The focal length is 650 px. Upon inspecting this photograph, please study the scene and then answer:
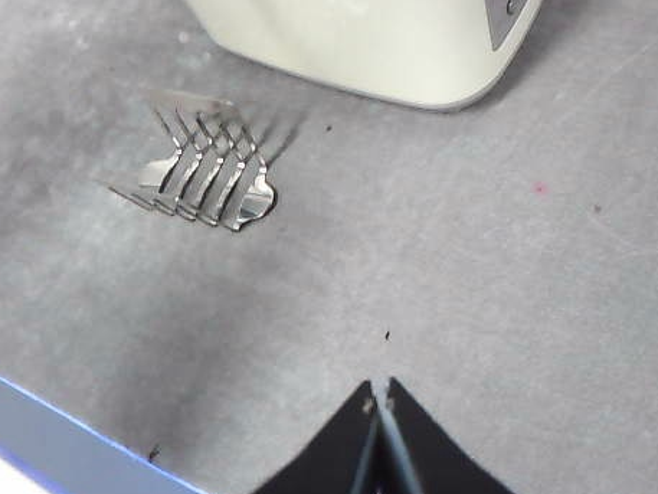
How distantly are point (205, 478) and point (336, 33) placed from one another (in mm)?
283

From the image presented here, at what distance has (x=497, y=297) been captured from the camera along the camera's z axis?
381mm

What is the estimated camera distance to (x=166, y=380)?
0.43 meters

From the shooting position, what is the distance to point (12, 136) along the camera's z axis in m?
0.58

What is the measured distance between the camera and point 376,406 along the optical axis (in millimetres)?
113

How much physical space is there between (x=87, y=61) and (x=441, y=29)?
35.6 cm

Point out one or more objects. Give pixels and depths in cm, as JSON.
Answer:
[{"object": "table", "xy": [599, 287], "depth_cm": 36.3}]

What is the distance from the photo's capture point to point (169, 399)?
0.43 m

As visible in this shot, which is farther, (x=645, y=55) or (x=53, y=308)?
(x=53, y=308)

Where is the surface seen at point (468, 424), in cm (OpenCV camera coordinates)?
(7.8, 9.9, 35.6)

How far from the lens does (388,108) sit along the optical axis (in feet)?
1.53

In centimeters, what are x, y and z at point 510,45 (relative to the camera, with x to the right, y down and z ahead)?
(11.6, -12.9, 41.4)

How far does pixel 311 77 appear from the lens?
477 millimetres

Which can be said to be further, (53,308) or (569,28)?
(53,308)

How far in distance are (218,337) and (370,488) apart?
340 mm

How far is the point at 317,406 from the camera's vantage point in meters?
0.39

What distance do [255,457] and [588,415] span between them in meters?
0.19

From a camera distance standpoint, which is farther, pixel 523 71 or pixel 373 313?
pixel 523 71
